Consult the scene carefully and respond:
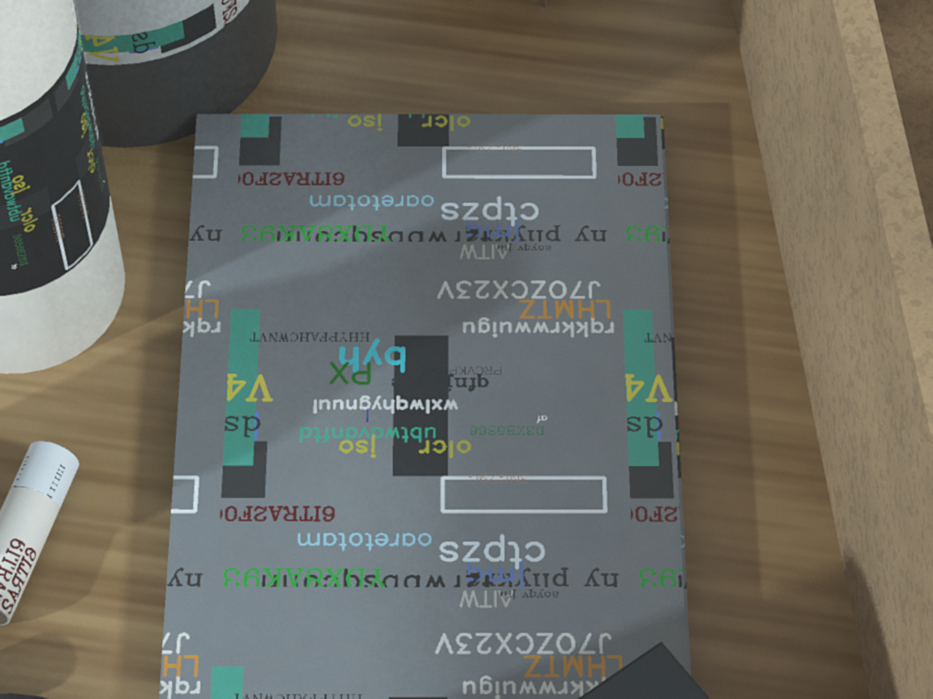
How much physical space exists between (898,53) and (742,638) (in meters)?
0.202

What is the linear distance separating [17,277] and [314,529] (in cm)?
10.4

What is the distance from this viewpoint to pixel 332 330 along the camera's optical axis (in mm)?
750

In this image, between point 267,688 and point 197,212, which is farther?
point 197,212

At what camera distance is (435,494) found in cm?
72.3

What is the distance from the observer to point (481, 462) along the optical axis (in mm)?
728

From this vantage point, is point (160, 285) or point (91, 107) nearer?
point (91, 107)

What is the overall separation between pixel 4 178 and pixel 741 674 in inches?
9.08

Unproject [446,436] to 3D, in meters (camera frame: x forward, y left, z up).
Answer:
(0.732, 0.005, -0.024)

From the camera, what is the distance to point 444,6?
824 millimetres

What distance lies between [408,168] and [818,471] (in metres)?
0.148

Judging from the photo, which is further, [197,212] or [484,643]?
[197,212]

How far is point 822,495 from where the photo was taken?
28.93 inches

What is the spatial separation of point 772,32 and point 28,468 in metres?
0.241

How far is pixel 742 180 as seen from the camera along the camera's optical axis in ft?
2.593

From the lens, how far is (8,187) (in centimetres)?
68.1

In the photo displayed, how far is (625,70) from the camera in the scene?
0.812 m

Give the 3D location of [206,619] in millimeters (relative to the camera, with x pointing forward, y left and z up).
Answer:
(703, 68, -71)

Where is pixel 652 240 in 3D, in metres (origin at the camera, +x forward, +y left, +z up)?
(0.766, -0.053, 0.031)

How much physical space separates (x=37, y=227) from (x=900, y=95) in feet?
0.875

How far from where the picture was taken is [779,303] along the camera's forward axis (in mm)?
768
